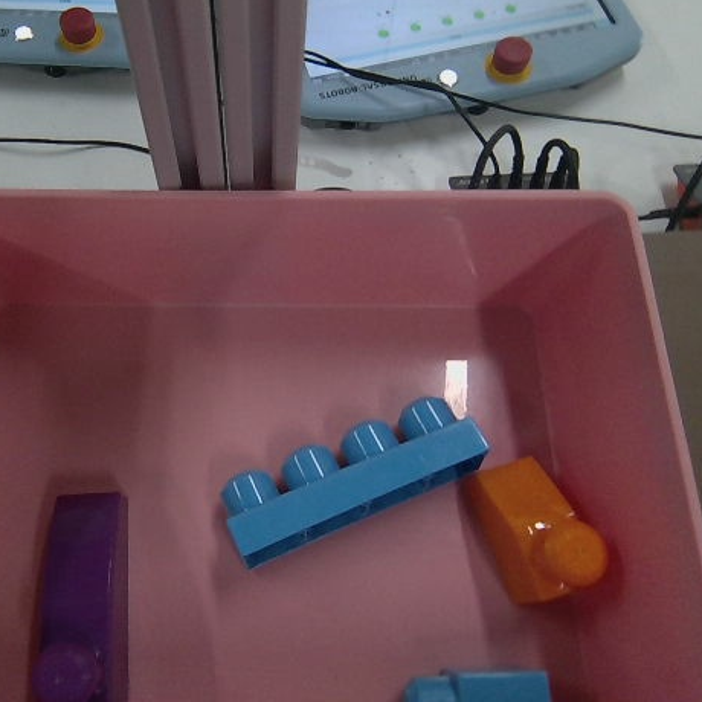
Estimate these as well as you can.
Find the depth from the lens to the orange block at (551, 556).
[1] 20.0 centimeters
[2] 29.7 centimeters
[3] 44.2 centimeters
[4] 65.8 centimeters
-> 2
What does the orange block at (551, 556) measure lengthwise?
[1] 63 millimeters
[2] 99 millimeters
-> 1
